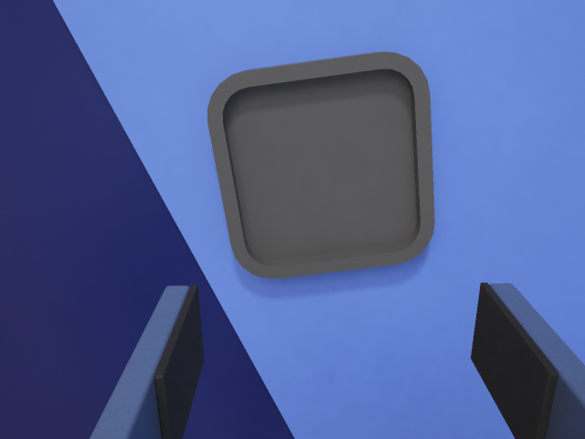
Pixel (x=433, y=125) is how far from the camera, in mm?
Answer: 233 millimetres
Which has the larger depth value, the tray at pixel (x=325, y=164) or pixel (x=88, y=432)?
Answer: pixel (x=88, y=432)
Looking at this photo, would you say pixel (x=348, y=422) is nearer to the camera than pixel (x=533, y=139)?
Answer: no
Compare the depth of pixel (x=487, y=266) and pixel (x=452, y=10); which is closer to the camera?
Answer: pixel (x=452, y=10)
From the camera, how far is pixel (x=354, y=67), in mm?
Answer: 214 millimetres
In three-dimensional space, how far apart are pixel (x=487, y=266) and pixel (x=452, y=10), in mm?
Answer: 125 millimetres
